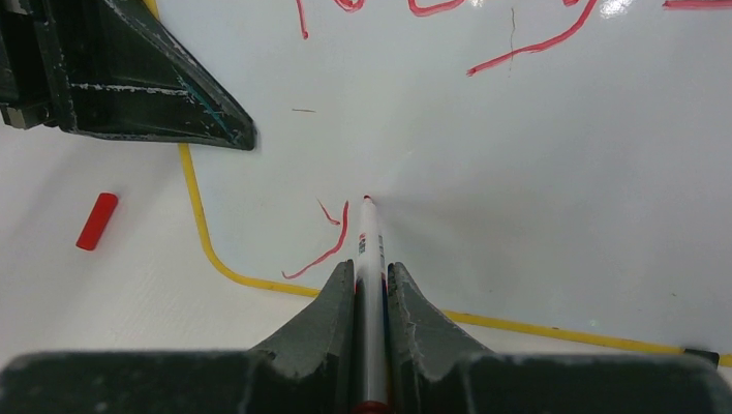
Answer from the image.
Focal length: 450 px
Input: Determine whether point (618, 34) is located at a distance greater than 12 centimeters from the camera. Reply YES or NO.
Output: YES
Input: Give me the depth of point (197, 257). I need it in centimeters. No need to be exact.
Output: Depth: 30 centimeters.
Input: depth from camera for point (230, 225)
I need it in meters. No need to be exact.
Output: 0.26 meters, roughly.
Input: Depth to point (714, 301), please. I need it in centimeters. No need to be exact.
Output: Maybe 20 centimeters.
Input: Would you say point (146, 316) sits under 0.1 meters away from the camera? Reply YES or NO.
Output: NO
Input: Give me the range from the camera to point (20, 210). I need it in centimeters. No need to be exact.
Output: Estimated at 35 centimeters.
